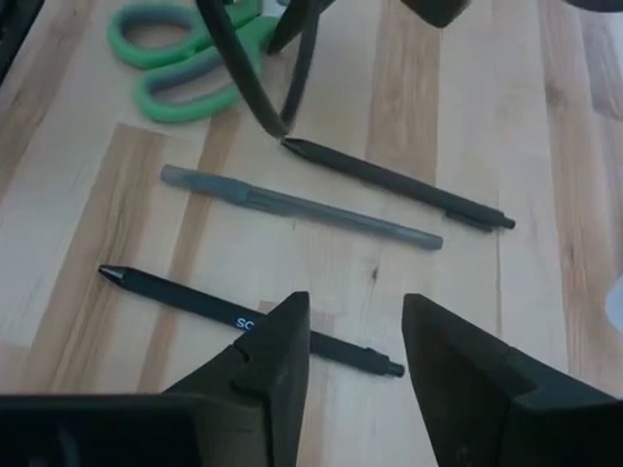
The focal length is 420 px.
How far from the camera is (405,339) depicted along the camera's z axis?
103 mm

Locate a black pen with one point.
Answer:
(245, 315)

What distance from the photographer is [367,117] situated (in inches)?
9.98

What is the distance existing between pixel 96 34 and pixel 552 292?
294 mm

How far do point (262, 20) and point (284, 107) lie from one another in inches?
2.21

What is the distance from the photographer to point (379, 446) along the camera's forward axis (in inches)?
7.50

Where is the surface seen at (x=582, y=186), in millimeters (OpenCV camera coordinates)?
(185, -32, 282)

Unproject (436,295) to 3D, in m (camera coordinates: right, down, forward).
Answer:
(0.067, 0.033, 0.225)

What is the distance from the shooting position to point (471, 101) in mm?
282

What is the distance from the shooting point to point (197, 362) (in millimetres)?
183

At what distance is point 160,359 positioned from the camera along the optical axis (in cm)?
18.0

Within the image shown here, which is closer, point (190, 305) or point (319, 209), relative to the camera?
point (190, 305)

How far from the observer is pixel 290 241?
8.40 inches

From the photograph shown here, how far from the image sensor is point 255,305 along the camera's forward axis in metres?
0.198

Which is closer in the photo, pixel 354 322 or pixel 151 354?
pixel 151 354

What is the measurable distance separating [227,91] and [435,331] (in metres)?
0.188

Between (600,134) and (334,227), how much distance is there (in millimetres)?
229

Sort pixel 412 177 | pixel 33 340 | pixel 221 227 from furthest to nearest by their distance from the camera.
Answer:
pixel 412 177 > pixel 221 227 > pixel 33 340
